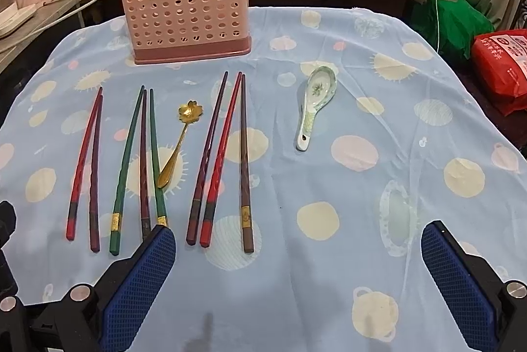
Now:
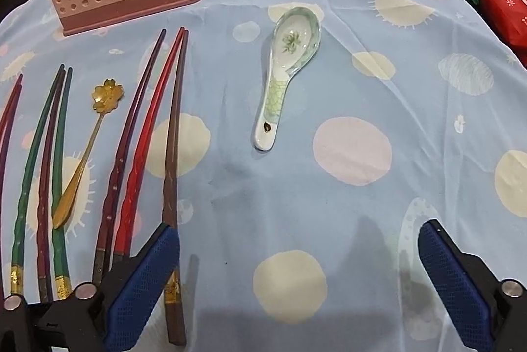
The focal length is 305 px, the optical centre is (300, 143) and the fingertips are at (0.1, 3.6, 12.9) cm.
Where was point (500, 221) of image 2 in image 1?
[448, 199]
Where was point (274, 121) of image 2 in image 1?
[308, 134]
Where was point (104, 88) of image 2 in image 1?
[188, 106]
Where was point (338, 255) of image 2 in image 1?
[346, 206]
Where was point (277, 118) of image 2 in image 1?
[310, 133]
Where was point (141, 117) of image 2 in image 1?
[220, 127]
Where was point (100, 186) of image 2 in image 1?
[192, 165]
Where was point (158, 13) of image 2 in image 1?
[219, 59]
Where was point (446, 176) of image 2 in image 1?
[411, 170]
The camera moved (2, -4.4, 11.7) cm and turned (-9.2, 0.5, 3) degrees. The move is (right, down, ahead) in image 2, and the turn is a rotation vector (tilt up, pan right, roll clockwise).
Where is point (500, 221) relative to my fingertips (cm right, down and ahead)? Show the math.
Same point in image 1: (448, 199)
Lens distortion: too large to triangulate
Depth ≈ 14.5 cm
Right of the camera ≈ 11.6 cm
Down from the camera ≈ 4.6 cm
Offset = (right, down, depth) - fingertips = (11.6, 4.6, 14.5) - (0.1, 3.6, 12.9) = (11.5, 1.0, 1.6) cm
If I closed now, would that point be between the fingertips? no
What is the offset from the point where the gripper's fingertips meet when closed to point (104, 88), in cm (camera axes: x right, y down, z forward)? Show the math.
Same point in image 1: (188, 106)
Lens distortion: too large to triangulate
Depth ≈ 19.3 cm
Right of the camera ≈ -14.8 cm
Down from the camera ≈ -4.1 cm
Offset = (right, down, depth) - fingertips = (-14.8, -4.1, 19.3) - (0.1, 3.6, 12.9) = (-14.9, -7.7, 6.4) cm
If I closed now, would that point be between the fingertips? no
